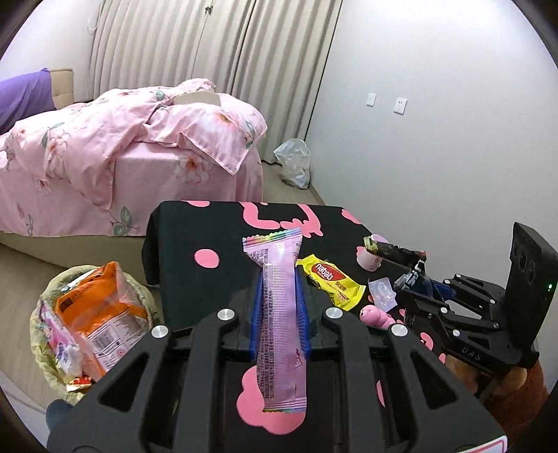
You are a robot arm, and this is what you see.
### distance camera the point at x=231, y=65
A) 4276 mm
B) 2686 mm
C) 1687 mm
C

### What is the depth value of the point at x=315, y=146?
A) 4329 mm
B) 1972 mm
B

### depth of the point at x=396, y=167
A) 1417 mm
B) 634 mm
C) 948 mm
C

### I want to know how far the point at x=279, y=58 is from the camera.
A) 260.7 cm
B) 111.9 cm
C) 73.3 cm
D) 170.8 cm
D

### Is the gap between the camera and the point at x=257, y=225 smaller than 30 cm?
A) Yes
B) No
B

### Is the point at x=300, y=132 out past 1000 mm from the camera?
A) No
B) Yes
B

